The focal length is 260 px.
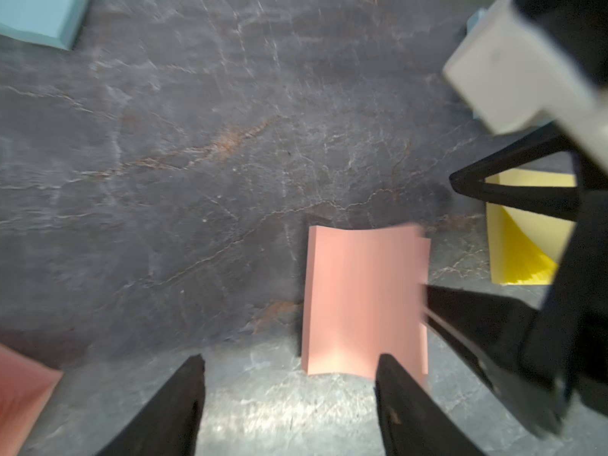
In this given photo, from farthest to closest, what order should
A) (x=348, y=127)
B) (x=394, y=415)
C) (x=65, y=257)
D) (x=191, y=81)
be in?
(x=348, y=127) > (x=191, y=81) > (x=65, y=257) > (x=394, y=415)

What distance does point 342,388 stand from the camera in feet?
0.516

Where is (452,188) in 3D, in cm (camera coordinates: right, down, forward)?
(10.6, -2.7, 19.2)

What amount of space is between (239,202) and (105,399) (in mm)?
120

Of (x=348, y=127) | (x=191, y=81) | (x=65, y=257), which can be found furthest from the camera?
(x=348, y=127)

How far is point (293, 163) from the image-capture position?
0.538ft

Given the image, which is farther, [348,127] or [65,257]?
[348,127]

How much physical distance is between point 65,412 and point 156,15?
0.705ft

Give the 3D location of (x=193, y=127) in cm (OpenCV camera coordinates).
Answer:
(-6.7, -5.7, 15.0)

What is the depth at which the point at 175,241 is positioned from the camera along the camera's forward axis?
0.464ft

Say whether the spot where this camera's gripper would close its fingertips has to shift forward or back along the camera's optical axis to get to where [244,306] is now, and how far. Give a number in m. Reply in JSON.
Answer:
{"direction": "forward", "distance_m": 0.052}

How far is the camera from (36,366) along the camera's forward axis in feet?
0.377

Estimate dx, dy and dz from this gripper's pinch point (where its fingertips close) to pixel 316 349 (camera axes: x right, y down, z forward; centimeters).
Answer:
(1.4, 1.7, 5.5)

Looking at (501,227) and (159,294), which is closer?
(159,294)

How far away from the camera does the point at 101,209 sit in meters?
0.133

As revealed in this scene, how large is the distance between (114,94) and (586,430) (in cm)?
37.9

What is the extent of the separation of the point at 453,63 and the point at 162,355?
0.557ft

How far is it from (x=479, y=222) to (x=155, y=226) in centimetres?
21.7

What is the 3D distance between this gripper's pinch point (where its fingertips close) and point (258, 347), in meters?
0.057

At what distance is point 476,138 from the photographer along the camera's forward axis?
20.3 centimetres

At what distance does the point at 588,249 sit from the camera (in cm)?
7.3

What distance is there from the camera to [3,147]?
12.4 centimetres

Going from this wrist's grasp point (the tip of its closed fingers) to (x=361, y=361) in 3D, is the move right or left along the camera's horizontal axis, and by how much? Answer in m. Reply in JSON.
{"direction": "right", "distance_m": 0.040}

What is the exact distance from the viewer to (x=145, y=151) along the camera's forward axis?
14.2 cm

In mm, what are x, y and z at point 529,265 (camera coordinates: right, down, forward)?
(139, 22, 170)

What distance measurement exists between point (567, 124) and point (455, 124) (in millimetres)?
151

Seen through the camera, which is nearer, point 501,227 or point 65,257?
point 65,257
